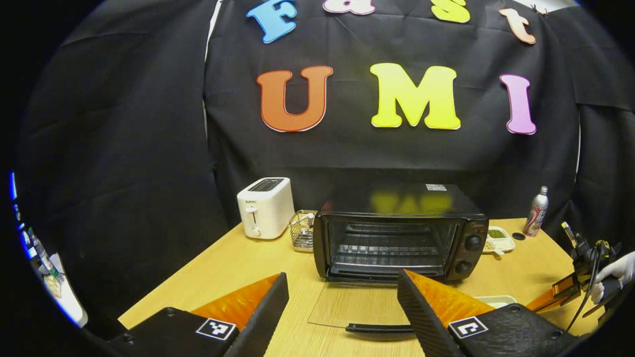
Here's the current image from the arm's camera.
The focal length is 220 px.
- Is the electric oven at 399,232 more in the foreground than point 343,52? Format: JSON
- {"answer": true}
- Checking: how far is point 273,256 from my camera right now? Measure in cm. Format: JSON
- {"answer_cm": 53.6}
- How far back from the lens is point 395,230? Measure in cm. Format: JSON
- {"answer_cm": 53.9}
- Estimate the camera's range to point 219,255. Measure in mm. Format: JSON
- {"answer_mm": 533}
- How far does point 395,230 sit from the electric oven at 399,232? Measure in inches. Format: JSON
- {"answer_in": 0.6}
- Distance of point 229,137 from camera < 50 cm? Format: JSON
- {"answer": false}
